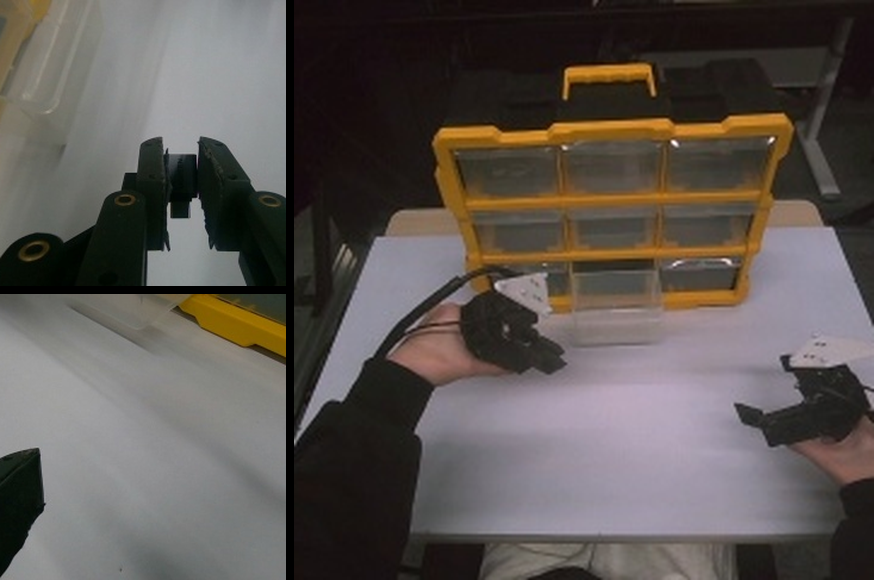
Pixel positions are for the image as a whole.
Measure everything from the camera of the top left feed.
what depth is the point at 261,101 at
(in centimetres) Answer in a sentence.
Relative to the camera, the point at 261,101 sits at a depth of 23.2 centimetres.

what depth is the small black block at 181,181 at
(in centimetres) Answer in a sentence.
Relative to the camera, the small black block at 181,181 sits at a depth of 9.2 centimetres.

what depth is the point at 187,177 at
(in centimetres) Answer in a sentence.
Relative to the camera, the point at 187,177 sits at a depth of 9.3 centimetres.

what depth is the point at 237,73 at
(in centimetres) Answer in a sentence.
Relative to the camera, the point at 237,73 sits at a depth of 24.2 centimetres.

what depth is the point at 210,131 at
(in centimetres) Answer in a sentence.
Relative to the camera, the point at 210,131 sits at a depth of 22.6 centimetres.

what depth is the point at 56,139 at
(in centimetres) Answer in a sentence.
Relative to the camera, the point at 56,139 sits at a depth of 22.7 centimetres.

